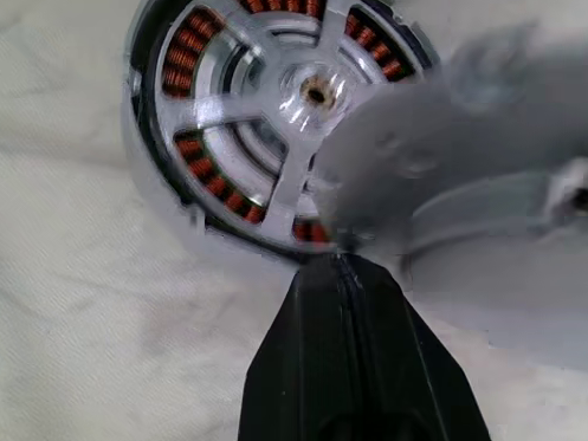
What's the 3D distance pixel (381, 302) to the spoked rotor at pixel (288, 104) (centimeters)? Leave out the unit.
8.1

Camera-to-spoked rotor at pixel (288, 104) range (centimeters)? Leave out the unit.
13.8

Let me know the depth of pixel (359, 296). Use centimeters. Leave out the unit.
7.5

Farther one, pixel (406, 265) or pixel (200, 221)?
pixel (200, 221)

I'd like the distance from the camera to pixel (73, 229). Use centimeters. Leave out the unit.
13.5

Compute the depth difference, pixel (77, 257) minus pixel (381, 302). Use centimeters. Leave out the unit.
6.1

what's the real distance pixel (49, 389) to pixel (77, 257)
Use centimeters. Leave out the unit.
3.7

